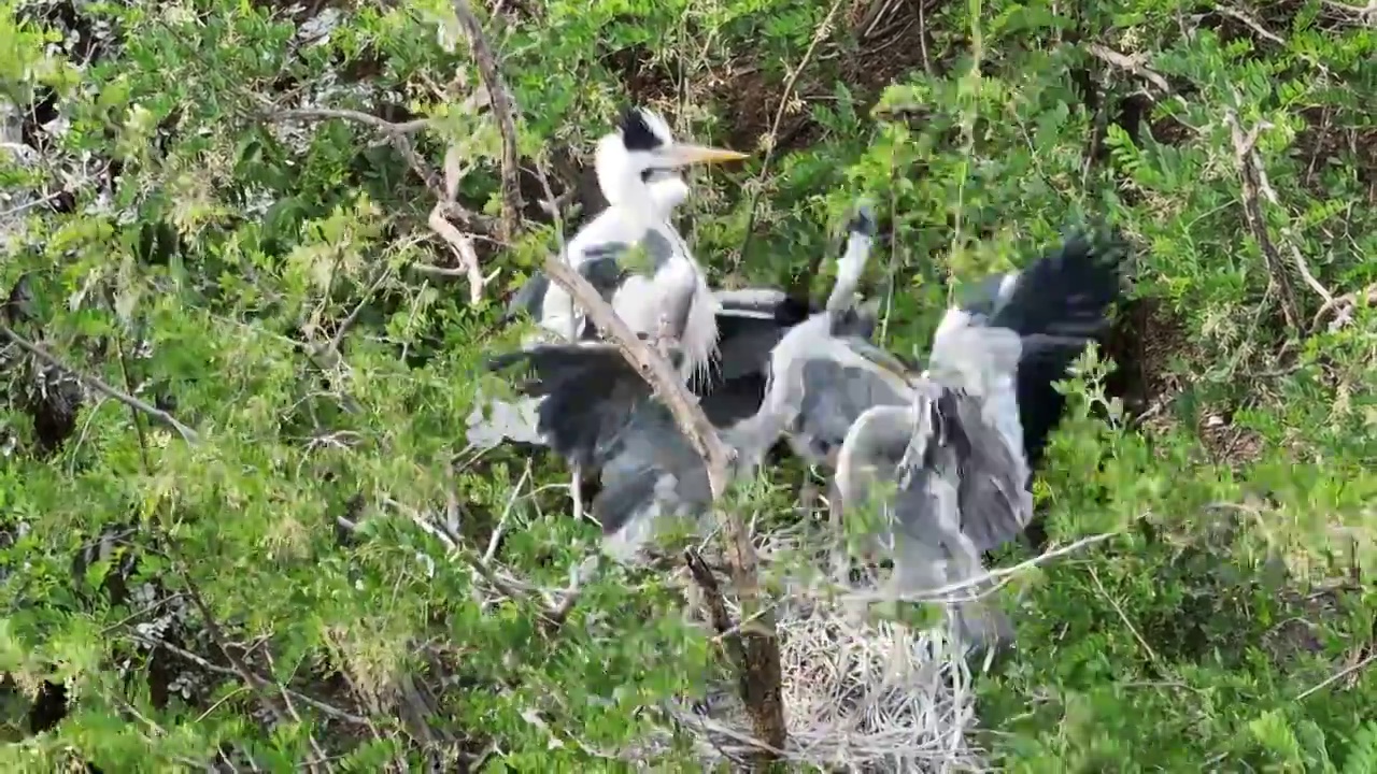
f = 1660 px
The estimated depth of the dry stick at x=260, y=679 from the camera is 280 cm.
Lengthwise, the dead branch at x=675, y=402 comes in at around 107 cm.
The distance between the camera and the dead branch at x=675, y=402 comes out to 221 cm.
